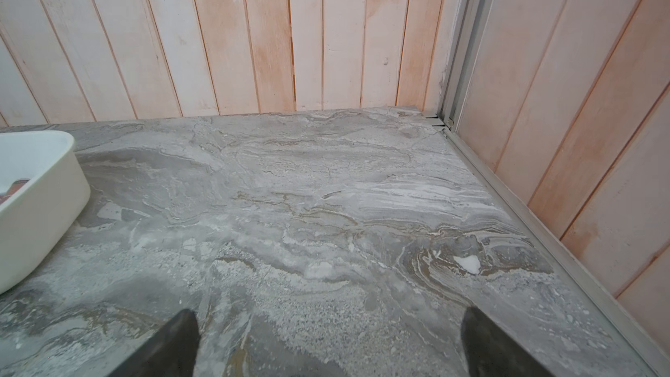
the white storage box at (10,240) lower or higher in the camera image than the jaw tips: Higher.
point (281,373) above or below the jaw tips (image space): Below.
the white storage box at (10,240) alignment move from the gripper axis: 24.8 cm to the left, 5.2 cm down.
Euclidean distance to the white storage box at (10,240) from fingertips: 27.2 cm.
